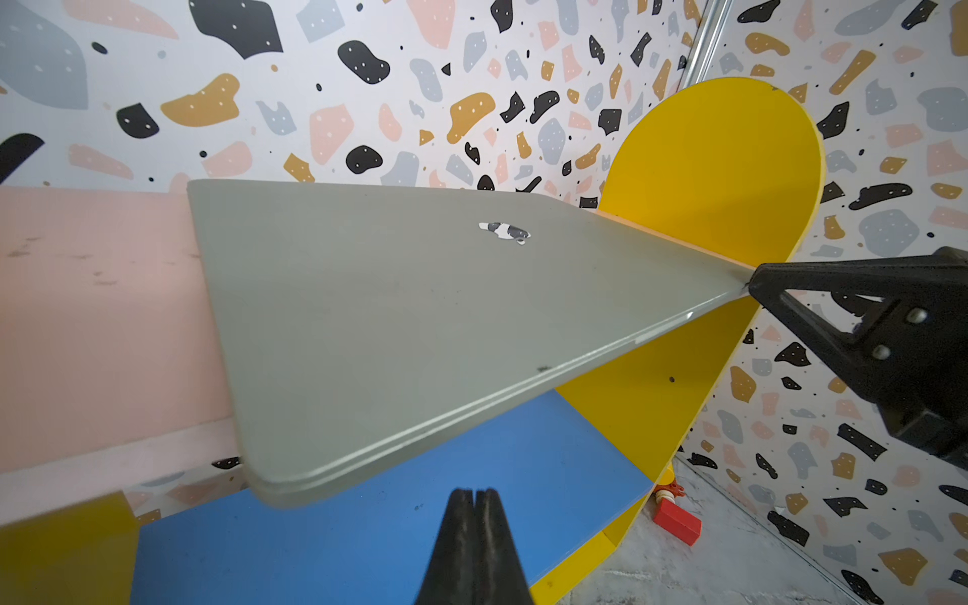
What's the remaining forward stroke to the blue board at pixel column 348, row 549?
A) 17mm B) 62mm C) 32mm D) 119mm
D) 119mm
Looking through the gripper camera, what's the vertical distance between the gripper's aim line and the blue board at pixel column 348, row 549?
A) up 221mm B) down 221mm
B) down 221mm
